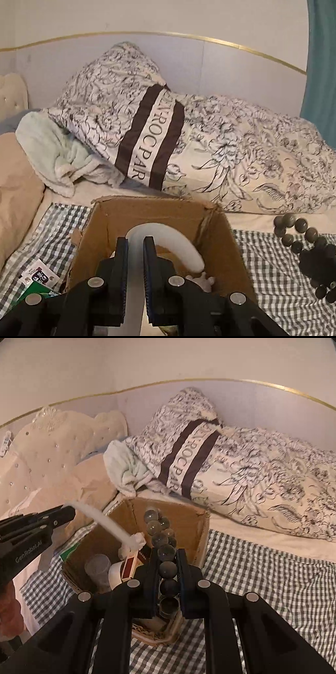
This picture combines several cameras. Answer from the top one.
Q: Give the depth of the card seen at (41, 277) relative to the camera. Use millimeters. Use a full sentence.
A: The camera sees the card seen at (41, 277) at a depth of 289 millimeters.
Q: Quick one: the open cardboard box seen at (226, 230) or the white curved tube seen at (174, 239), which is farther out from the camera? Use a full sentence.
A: In terms of distance to the camera, between the white curved tube seen at (174, 239) and the open cardboard box seen at (226, 230) the larger belongs to the open cardboard box.
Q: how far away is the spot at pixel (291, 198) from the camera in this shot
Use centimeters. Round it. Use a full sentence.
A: The spot at pixel (291, 198) sits 57 centimeters from the camera.
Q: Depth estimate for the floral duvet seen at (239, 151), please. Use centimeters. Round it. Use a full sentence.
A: The floral duvet seen at (239, 151) sits 58 centimeters from the camera.
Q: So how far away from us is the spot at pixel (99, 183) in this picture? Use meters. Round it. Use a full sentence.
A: The depth of the spot at pixel (99, 183) is 0.62 meters.
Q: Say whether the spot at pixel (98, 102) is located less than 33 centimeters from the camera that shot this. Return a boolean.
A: False
